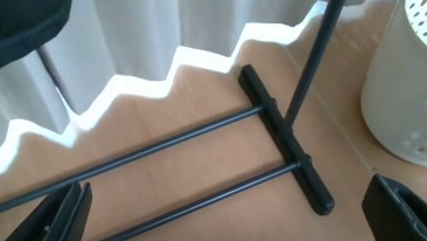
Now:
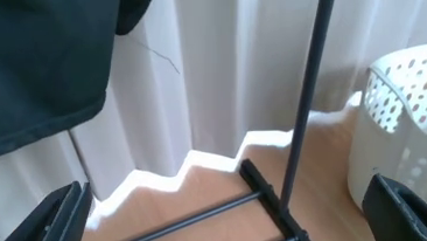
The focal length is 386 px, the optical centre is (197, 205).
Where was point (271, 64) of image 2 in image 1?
out of view
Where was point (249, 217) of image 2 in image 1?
[246, 135]
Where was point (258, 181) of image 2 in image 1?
[259, 93]
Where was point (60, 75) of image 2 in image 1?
out of view
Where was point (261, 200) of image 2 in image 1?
[262, 116]
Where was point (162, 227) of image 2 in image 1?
[148, 144]
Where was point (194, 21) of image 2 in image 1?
out of view
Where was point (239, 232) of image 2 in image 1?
[235, 153]
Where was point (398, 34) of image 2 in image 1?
out of view
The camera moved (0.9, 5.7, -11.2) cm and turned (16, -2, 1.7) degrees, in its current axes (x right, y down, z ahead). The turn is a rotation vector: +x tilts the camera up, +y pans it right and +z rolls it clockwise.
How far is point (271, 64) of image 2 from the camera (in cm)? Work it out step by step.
Match in image 1: out of view, so can't triangulate
Depth ≈ 100.0 cm
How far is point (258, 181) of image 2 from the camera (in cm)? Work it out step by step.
Match in image 1: (259, 93)
Lens distortion: small
Without the rotation = (259, 93) rotated by (-16, 2, -1.7) degrees = (269, 202)
Disparity in y = 202 − 181 = 21 px
Pixels from centre = 202 − 205 = -3 px
Depth = (focal length × move down − pixels from centre × move ahead) / disparity = (386 × 5.7 − (-3) × (-11.2)) / 21 = (2200.2 − 33.6) / 21 = 2166.6 / 21 = 103.2 cm
